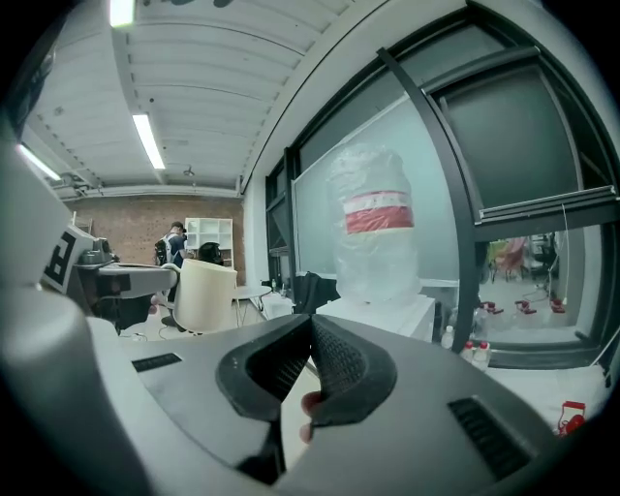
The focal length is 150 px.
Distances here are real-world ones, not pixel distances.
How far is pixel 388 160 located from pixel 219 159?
3040mm

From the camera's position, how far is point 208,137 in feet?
5.46

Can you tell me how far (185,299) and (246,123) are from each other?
243.7 centimetres

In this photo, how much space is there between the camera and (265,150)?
1.98 m

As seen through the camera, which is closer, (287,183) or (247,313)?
(287,183)

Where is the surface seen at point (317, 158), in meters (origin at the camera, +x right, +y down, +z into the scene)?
(0.058, -1.001, 1.587)

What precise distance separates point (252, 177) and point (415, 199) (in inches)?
111.37

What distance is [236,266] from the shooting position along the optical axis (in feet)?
10.22

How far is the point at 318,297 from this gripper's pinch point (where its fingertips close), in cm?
123.1

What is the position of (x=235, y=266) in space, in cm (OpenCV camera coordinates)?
(-174.4, 54.0, 310.3)

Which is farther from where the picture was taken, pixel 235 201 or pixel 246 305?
pixel 235 201

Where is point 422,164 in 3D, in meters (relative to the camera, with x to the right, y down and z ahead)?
(0.628, -0.450, 0.657)

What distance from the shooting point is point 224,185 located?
310.8 cm

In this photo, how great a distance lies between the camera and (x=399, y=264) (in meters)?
0.33

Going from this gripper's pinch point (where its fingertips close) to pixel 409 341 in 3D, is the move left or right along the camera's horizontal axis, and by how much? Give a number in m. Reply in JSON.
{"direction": "right", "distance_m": 0.059}

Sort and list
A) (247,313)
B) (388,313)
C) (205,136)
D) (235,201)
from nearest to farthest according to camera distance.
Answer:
(388,313) < (205,136) < (247,313) < (235,201)

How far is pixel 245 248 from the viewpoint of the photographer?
3.05m

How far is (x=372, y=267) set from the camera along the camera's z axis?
34.5 cm

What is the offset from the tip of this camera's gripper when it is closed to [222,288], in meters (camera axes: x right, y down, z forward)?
(-0.125, 0.013, 0.083)

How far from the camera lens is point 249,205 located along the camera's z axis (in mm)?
2766

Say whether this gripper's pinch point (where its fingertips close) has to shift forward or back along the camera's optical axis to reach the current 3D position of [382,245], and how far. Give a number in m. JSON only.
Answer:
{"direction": "forward", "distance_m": 0.231}

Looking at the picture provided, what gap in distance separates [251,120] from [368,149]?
7.188 feet

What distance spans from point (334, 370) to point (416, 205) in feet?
3.03

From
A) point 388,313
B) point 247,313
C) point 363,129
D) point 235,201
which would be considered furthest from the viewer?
point 235,201

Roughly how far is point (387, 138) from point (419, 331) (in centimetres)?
110.8

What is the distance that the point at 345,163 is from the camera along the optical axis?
378mm

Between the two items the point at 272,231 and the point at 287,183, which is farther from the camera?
the point at 272,231
